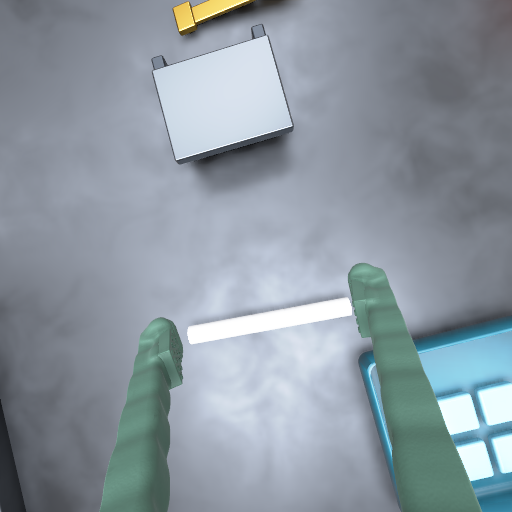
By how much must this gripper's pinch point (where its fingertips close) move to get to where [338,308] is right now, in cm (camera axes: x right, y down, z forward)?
(7.5, 2.0, 11.8)

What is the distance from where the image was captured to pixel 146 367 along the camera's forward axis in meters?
0.128

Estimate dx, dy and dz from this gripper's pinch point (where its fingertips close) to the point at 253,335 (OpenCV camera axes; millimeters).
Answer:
(-7, 51, 140)

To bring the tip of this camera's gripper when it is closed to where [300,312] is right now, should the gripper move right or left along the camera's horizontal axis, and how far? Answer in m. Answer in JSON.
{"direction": "right", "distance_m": 0.039}

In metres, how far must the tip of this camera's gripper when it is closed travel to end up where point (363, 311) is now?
0.059

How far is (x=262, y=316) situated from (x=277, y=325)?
0.66 inches

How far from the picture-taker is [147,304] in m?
0.318

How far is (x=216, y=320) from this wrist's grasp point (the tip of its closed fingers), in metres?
0.154

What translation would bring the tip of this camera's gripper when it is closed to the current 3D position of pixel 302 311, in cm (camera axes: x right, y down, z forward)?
(4.1, 2.3, 12.1)

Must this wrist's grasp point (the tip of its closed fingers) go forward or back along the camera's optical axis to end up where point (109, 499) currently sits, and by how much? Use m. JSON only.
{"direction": "back", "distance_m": 0.100}

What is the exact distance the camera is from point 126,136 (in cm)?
32.4

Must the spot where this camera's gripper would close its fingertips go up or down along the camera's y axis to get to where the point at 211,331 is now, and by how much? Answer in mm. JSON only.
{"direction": "down", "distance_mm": 43}

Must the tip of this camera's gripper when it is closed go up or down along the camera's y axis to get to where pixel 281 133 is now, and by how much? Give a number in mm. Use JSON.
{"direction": "up", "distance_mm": 140}

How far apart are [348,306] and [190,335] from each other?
15.5cm

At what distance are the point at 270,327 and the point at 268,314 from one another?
13 mm

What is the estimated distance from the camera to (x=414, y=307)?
0.302 metres

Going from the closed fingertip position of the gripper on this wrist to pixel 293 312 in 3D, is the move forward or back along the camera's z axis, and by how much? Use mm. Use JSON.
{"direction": "forward", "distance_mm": 122}

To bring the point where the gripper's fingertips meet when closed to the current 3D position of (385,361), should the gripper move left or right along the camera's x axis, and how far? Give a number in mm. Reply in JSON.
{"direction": "right", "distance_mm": 34}

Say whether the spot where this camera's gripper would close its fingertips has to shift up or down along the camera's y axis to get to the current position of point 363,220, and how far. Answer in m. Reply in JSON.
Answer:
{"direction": "up", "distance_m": 0.066}

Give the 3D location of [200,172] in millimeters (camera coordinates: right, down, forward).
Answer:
(-58, -88, 319)
